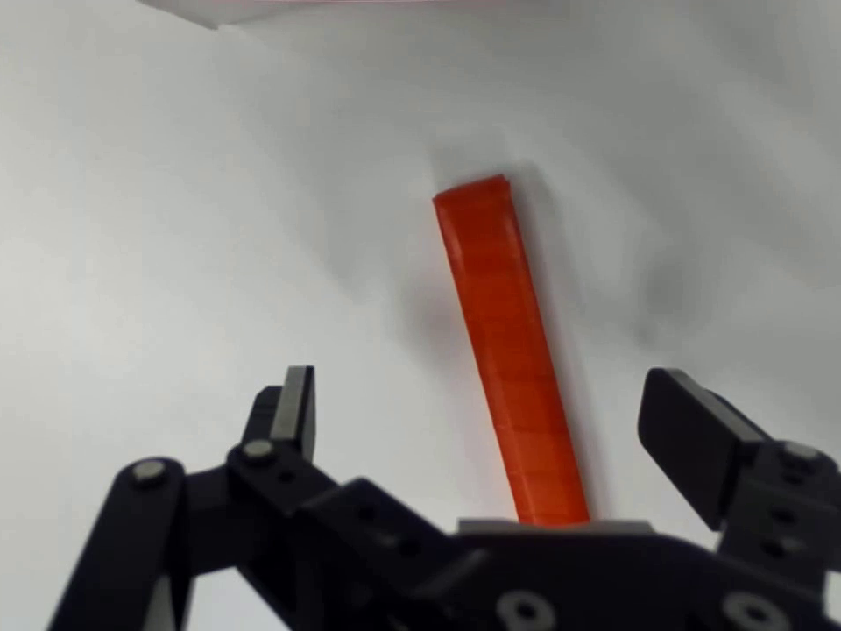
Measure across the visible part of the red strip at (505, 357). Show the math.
Actual size ≈ 2.1 cm
Endpoints: (477, 364), (548, 347)
Apparent size = √((548 − 477)² + (364 − 347)²) = 73 px
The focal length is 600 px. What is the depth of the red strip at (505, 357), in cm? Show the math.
Depth = focal length × actual size / apparent size = 600 × 2.1 / 73 = 17.3 cm
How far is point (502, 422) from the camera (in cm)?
17.5
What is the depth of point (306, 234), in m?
0.19
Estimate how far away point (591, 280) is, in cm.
17.4
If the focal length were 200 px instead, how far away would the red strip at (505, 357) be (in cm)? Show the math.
Depth = focal length × actual size / apparent size = 200 × 2.1 / 73 = 5.8 cm
